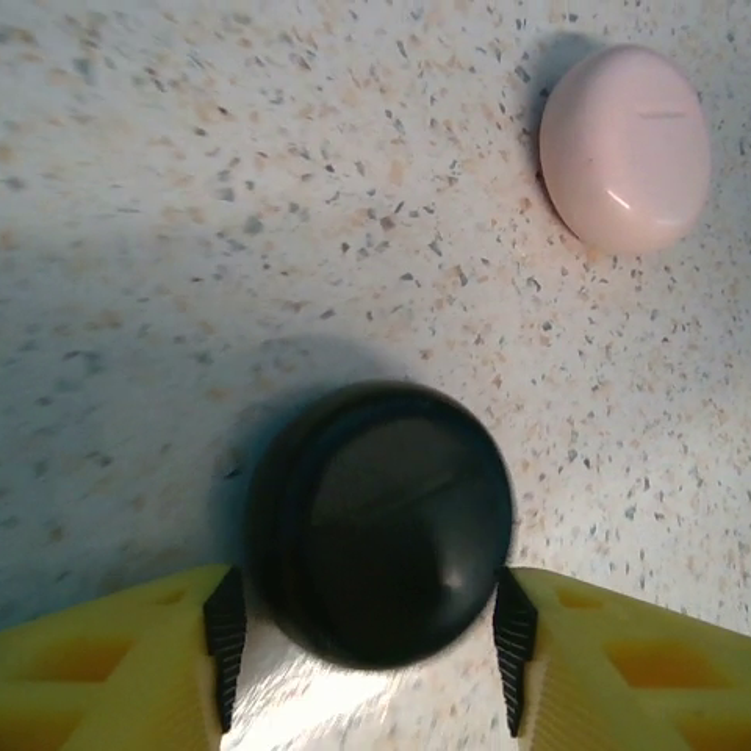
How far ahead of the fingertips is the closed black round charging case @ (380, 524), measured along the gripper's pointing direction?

Along the tool axis, the closed black round charging case @ (380, 524) sits beyond the tool tip by 9mm.

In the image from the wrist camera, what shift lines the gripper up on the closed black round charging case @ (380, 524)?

In its own frame, the gripper should go toward the closed black round charging case @ (380, 524) by 2mm right and 7mm up.

